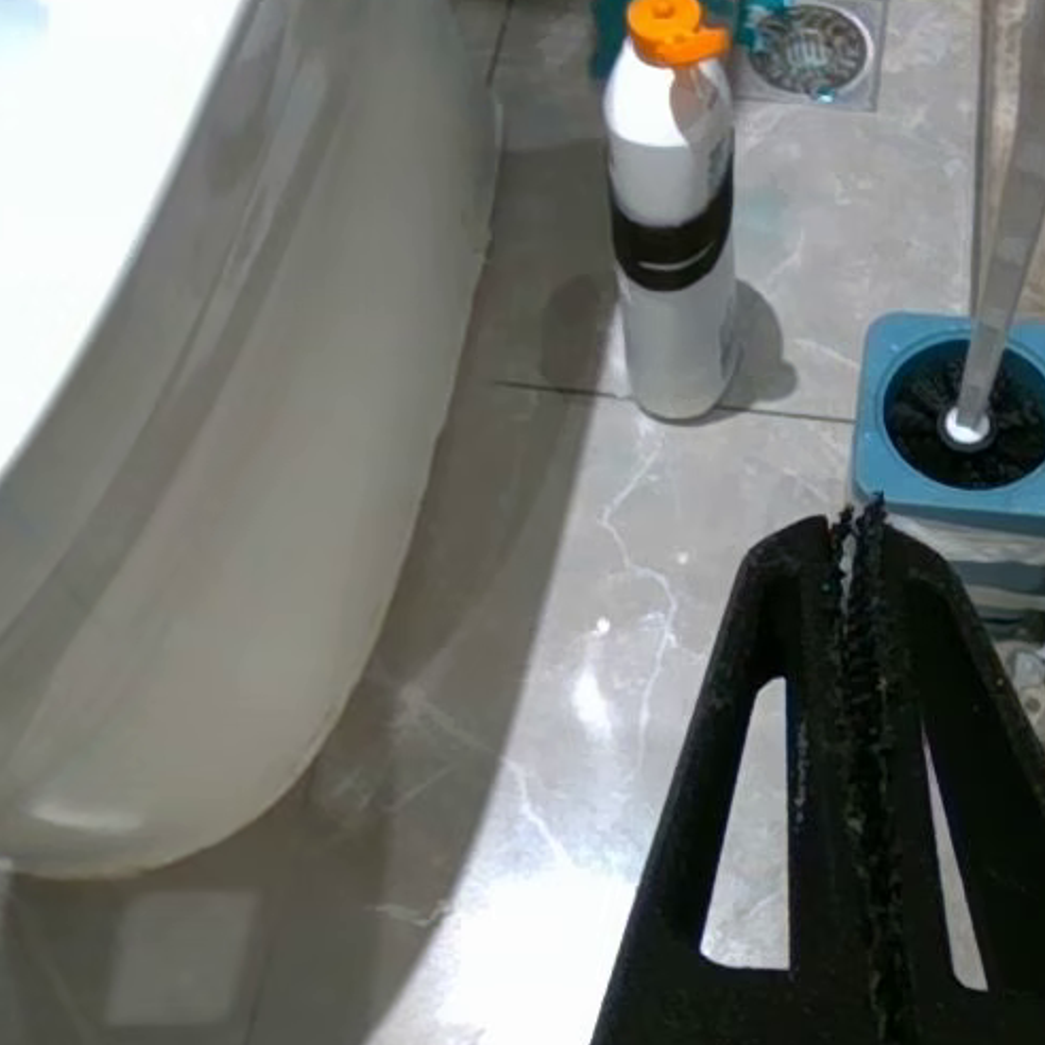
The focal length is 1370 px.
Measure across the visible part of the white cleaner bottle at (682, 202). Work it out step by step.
True size ≈ 5.8 cm
Edges: (612, 204), (731, 202)
Size in the image = √((731 − 612)² + (204 − 202)²) = 119 px
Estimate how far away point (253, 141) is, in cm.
43.3
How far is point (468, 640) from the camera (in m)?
0.752
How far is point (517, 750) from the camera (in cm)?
72.7
